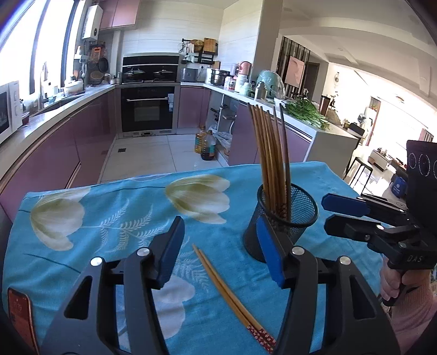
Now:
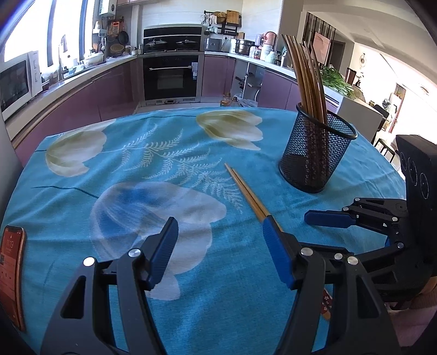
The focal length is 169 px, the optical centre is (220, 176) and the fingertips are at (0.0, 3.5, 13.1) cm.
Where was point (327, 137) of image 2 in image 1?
[287, 230]
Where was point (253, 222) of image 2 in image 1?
[217, 299]
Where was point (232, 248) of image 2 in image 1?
[201, 320]
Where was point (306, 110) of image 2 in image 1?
[267, 196]
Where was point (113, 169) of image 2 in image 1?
[95, 249]
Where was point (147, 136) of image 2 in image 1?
[120, 214]
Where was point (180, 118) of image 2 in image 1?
[150, 190]
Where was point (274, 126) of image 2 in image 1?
[241, 188]
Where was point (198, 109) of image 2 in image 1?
[167, 176]
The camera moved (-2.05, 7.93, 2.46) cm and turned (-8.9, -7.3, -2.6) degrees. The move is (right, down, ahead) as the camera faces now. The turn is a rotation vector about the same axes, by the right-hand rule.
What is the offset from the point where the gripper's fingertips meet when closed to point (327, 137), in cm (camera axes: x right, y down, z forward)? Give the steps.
Same point in image 1: (287, 230)
Lens distortion: too large to triangulate
Estimated depth ≈ 15.4 cm
Right of the camera ≈ 11.7 cm
Down from the camera ≈ -4.2 cm
Offset = (right, down, depth) − fingertips = (11.7, -4.2, 15.4) − (0.0, 3.5, 13.1) = (11.7, -7.7, 2.3) cm
Between the fingers? no
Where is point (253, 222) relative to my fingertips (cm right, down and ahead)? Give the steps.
Same point in image 1: (217, 299)
Lens distortion: too large to triangulate
Estimated depth ≈ 16.7 cm
Right of the camera ≈ 3.4 cm
Down from the camera ≈ 4.8 cm
Offset = (right, down, depth) − fingertips = (3.4, 4.8, 16.7) − (0.0, 3.5, 13.1) = (3.4, 1.3, 3.6) cm
Between the fingers? no
